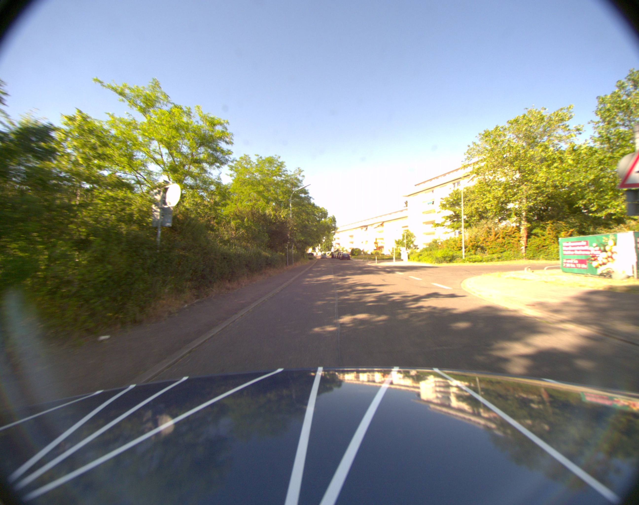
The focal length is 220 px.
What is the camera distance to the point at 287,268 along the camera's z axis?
68.0 feet

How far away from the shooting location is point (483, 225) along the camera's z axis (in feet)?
81.2

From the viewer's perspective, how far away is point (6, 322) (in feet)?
10.1

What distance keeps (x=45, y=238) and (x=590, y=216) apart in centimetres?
3863

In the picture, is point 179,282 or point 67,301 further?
point 179,282

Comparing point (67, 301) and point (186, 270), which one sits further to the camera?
point (186, 270)

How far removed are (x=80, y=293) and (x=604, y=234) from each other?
17.2 meters

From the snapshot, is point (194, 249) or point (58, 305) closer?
point (58, 305)

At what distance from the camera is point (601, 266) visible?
9674 millimetres

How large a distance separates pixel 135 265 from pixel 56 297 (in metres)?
1.37

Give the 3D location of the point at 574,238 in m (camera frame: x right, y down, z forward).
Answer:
(12.40, -0.79, 10.98)

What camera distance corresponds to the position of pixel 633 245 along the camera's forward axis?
10228mm

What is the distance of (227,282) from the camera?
9542 mm

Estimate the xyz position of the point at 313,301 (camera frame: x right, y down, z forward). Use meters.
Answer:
(-0.26, 1.57, 7.57)

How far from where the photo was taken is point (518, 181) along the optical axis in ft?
76.8

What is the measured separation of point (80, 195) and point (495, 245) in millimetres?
30105

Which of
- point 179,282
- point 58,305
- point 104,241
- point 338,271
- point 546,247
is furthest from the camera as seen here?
point 546,247

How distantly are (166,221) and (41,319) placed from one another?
3034 millimetres

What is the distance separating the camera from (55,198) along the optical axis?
3.97 m

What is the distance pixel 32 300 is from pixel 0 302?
20.9 inches

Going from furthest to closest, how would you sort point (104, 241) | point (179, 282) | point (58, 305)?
point (179, 282) > point (104, 241) > point (58, 305)

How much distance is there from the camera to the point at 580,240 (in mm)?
10635

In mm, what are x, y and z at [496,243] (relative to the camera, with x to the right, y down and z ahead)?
(18446, -1247, 23510)
